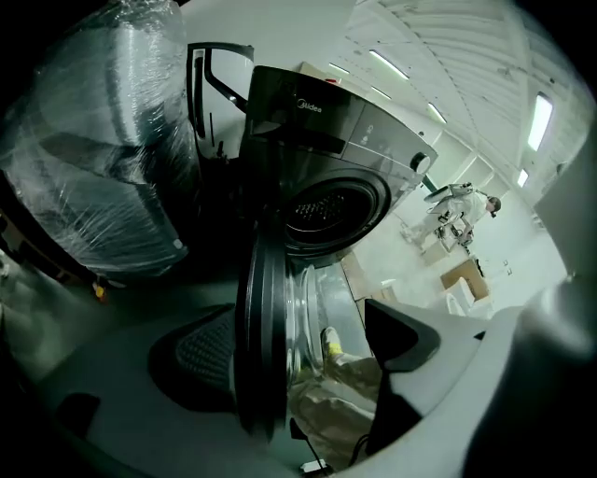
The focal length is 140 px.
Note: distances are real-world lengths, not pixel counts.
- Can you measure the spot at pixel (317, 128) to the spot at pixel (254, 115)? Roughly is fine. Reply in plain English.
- roughly 12 cm
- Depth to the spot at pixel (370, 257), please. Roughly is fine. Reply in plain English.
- I'd estimate 153 cm.
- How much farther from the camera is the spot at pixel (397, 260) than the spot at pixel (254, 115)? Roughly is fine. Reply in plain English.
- Looks like 144 cm.
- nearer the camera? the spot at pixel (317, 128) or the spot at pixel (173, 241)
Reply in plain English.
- It's the spot at pixel (317, 128).
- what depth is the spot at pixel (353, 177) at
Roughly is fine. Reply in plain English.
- 35 cm or so.
